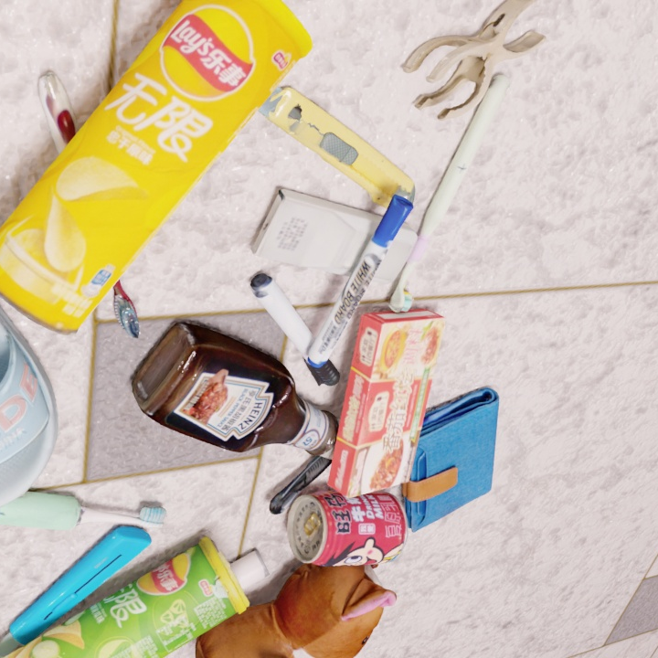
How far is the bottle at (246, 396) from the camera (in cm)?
64.7
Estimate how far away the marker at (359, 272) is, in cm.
60.3
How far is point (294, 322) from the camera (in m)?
0.629
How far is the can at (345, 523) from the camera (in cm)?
76.3
